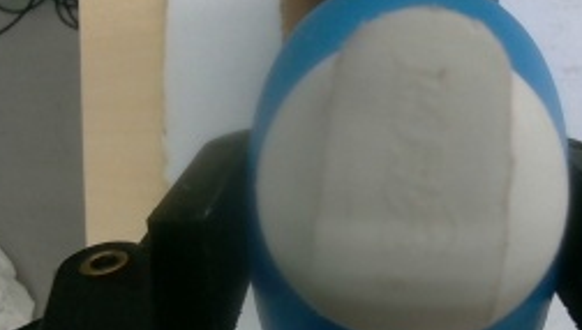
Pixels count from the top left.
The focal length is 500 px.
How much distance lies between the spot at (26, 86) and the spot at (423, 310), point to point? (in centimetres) The distance is about 130.9 cm.
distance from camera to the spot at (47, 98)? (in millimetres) 1196 mm or so.
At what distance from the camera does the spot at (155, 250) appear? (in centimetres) I'd estimate 7.8 cm.
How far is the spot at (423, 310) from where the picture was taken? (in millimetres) That's 68 mm.
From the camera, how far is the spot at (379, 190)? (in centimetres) Around 6.7 cm.
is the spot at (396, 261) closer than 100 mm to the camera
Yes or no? Yes.
